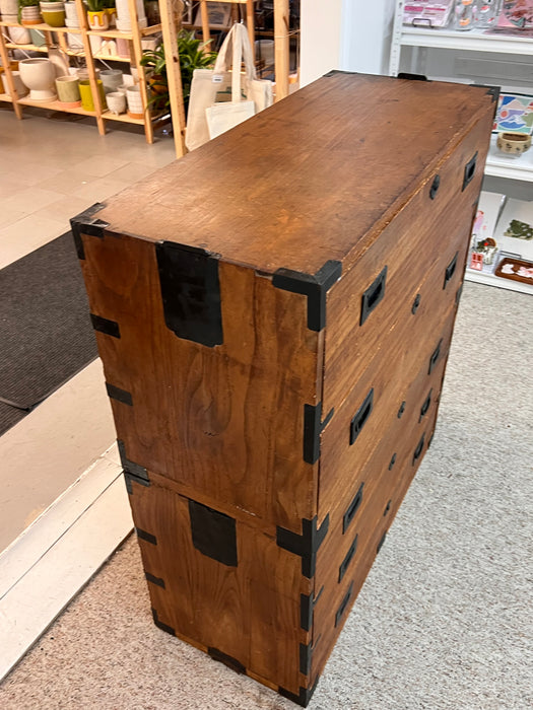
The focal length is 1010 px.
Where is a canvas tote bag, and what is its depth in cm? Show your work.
Position in the image: (225, 91)
Opposite edges: (193, 149), (247, 32)
Span in pixels = √((247 − 193)² + (149 − 32)²) = 129 px
True span ≈ 45.3 cm
Depth = focal length × true span ÷ span in pixels = 1010 × 45.3 ÷ 129 = 354.7 cm
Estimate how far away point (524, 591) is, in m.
2.718
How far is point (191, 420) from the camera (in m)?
2.011
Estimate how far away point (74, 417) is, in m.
3.374
